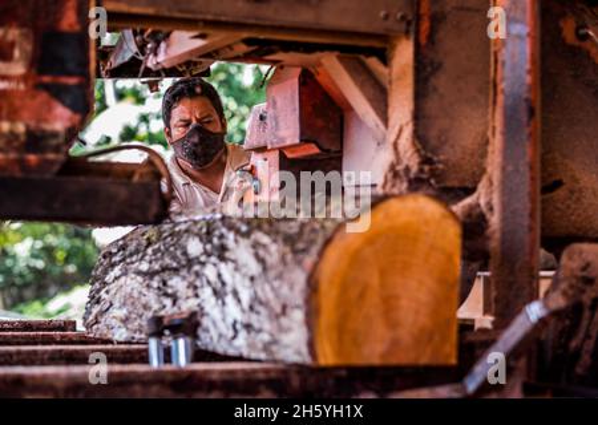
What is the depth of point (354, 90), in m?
3.936
